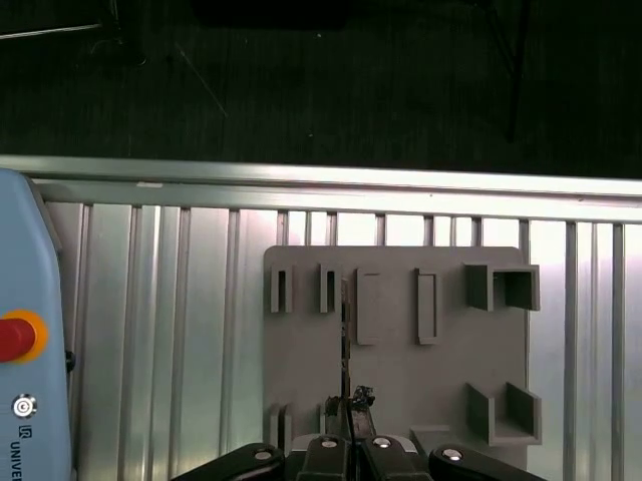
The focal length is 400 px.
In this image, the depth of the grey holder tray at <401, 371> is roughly 0.312 meters.
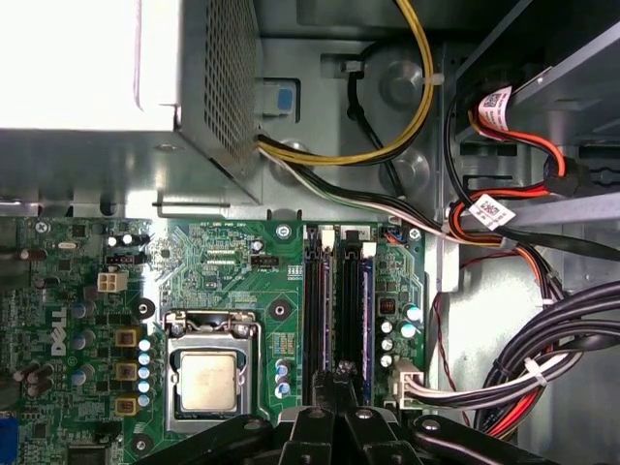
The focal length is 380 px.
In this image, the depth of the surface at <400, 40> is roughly 0.225 meters.
